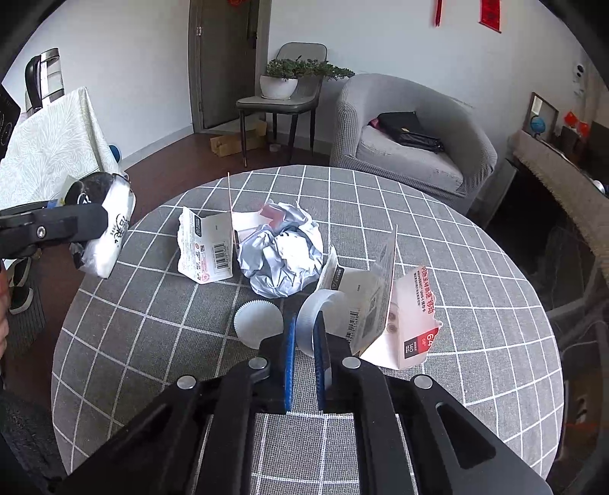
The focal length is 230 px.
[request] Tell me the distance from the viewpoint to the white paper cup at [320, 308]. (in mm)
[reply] 118 mm
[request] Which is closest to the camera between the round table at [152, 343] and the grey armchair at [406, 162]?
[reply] the round table
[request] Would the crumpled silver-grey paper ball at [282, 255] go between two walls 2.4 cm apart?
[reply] no
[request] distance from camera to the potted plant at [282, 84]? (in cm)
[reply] 103.1 cm
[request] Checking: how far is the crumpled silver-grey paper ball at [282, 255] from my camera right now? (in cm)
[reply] 13.0 cm
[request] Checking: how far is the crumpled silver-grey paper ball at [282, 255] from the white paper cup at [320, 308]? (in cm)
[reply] 3.6 cm
